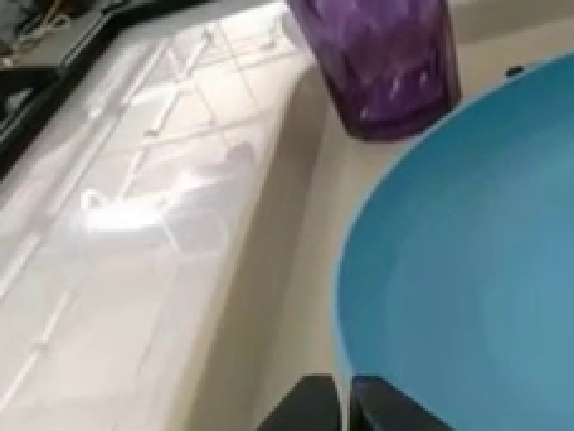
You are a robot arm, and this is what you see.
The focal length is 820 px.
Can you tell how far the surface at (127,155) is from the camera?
approx. 52.4 centimeters

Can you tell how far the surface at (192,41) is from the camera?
approx. 65.1 centimeters

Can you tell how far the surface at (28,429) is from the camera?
approx. 33.7 centimeters

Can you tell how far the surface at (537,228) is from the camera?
approx. 30.1 centimeters

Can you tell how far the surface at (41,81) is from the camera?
approx. 66.2 centimeters

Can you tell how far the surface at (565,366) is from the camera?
approx. 25.6 centimeters

